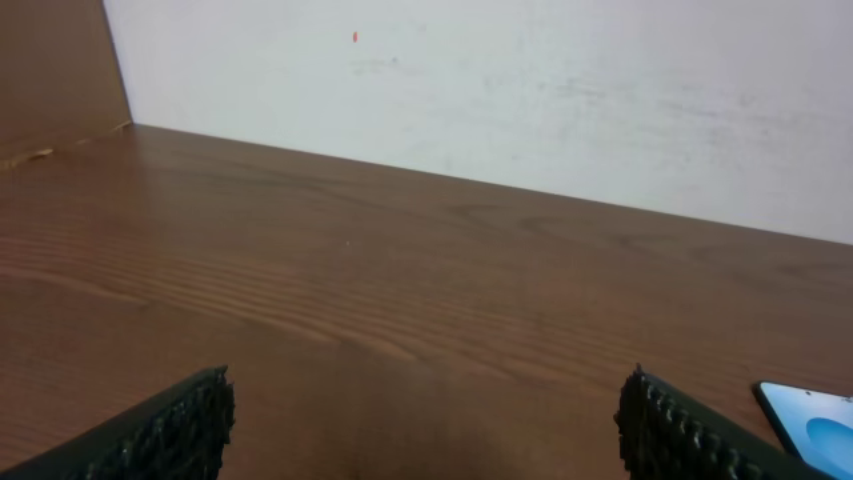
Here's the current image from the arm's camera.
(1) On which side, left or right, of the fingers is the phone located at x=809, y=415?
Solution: right
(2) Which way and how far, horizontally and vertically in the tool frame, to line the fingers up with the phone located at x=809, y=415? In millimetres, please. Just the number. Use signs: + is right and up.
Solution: [273, -176]
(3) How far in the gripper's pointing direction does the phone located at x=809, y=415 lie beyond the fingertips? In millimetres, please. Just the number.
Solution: 151
